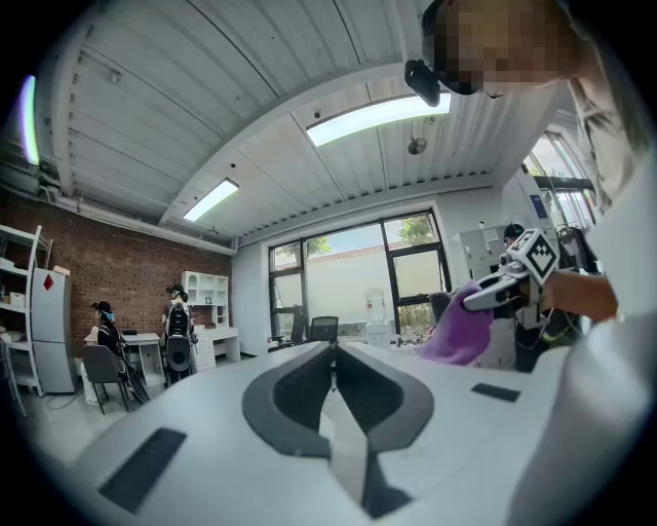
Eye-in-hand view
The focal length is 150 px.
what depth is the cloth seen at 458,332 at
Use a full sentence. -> Measured from the camera, the cloth seen at 458,332 is 0.206 m away.
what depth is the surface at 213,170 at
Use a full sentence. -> Measured from the camera, the surface at 213,170 is 1.527 m away.
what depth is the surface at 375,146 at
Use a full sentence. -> Measured from the camera, the surface at 375,146 is 1.541 m away.
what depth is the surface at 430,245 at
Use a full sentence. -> Measured from the camera, the surface at 430,245 is 2.343 m away.
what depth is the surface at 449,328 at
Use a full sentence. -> Measured from the camera, the surface at 449,328 is 0.218 m away.
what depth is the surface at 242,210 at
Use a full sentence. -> Measured from the camera, the surface at 242,210 is 2.525 m away.
